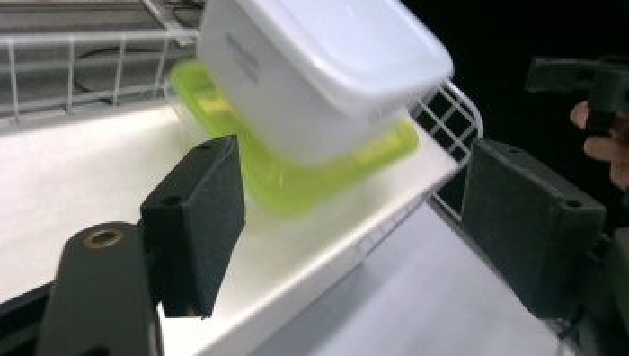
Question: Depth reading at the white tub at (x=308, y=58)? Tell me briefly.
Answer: About 172 millimeters.

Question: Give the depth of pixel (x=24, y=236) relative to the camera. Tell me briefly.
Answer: It's about 181 millimeters away.

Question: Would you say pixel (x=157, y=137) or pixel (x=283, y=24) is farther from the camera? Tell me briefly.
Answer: It's pixel (x=157, y=137).

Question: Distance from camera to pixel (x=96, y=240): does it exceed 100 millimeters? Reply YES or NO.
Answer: NO

